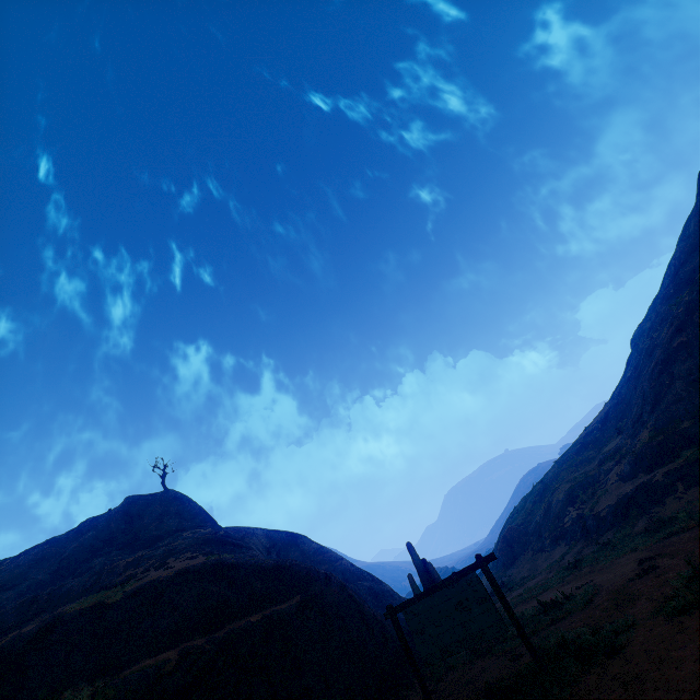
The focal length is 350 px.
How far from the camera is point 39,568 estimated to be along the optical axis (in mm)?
28250

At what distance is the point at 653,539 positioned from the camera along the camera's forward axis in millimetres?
13547

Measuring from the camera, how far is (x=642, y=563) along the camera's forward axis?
36.9 ft

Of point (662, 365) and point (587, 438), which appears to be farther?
point (587, 438)

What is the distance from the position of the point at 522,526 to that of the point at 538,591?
23860 millimetres

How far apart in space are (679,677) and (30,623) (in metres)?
25.0

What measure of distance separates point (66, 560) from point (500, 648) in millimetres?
32804

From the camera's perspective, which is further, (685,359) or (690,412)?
(685,359)

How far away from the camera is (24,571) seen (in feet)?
91.4

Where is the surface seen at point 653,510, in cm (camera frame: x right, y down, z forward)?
(1485, 784, 1712)

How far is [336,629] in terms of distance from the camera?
40.5 feet

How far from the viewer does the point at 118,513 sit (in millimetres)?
33812

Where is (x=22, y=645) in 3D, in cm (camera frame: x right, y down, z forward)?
(-1156, 1044, 1235)

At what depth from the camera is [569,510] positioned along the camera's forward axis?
28656 mm

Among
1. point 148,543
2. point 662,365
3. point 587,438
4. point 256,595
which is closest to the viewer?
point 256,595

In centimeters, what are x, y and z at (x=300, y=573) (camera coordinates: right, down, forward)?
(-212, 952, 1489)

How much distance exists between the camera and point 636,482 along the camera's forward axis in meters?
20.0

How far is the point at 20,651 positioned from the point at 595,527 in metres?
28.5

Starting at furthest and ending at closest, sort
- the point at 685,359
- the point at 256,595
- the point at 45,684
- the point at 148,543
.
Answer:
the point at 148,543 > the point at 685,359 > the point at 256,595 > the point at 45,684

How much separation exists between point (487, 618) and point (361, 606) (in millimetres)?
8465

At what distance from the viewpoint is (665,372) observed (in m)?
23.7

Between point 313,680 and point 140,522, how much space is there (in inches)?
1157
